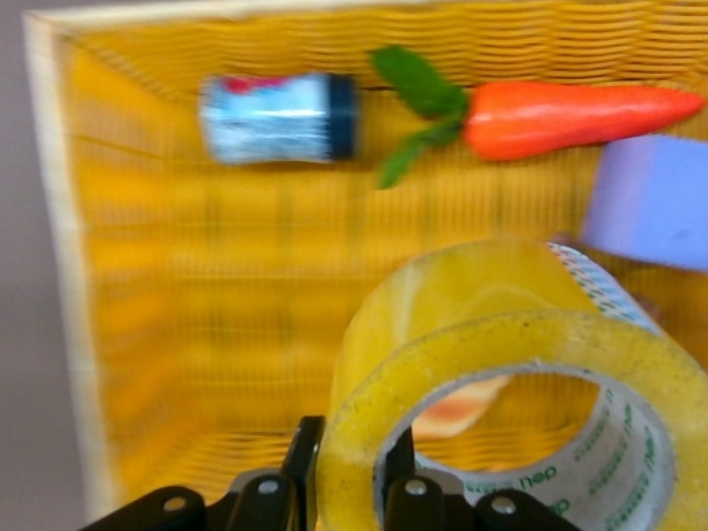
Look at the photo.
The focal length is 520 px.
| the small can physical width | 4.2 cm |
| straight-line distance the purple block at (673, 199) to the carrot at (518, 118) | 8.9 cm |
| deeper object, the tape vs the purple block | The purple block |
